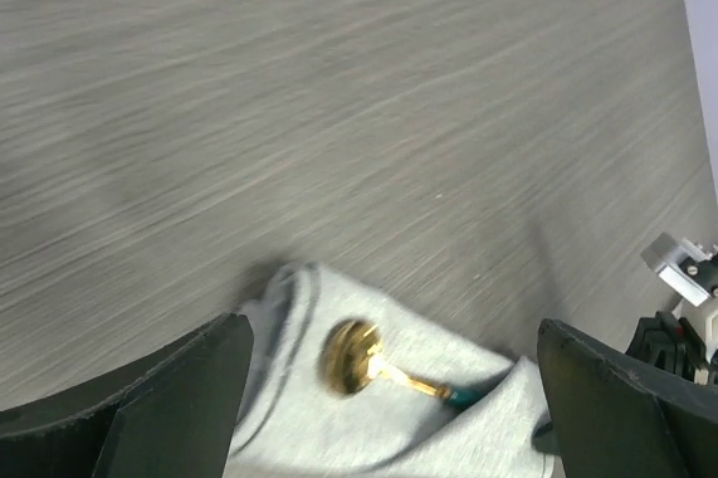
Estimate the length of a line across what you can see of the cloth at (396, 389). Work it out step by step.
Physical size ≈ 9.3 cm
Opposite edges: (390, 476), (402, 308)
Apparent size = √((402 − 390)² + (476 − 308)²) = 168 px
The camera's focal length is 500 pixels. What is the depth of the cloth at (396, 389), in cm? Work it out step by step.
Distance from the camera = focal length × physical size / apparent size = 500 × 9.3 / 168 = 27.7 cm
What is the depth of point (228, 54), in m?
0.232
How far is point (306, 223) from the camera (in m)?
0.260
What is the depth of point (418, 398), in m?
0.292
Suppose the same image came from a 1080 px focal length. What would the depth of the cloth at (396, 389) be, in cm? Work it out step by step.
Distance from the camera = focal length × physical size / apparent size = 1080 × 9.3 / 168 = 59.8 cm
